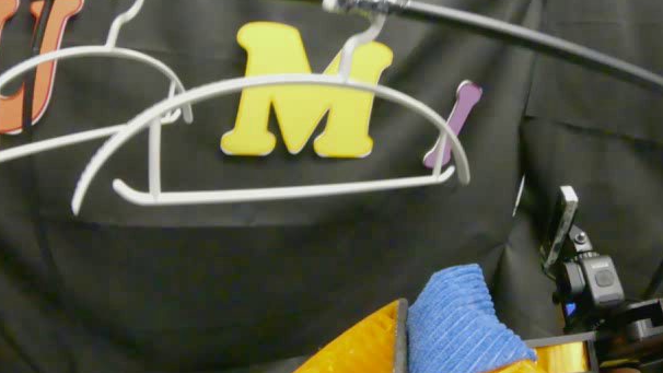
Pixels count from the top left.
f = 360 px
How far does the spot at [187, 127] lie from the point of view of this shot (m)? About 0.611 metres.
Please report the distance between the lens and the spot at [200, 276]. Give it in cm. About 74.1 centimetres.
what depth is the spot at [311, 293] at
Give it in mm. About 890 millimetres.
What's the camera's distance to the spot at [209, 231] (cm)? About 70.5 centimetres.
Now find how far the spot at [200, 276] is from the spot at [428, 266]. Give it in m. About 0.616 metres.
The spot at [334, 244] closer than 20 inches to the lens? No.
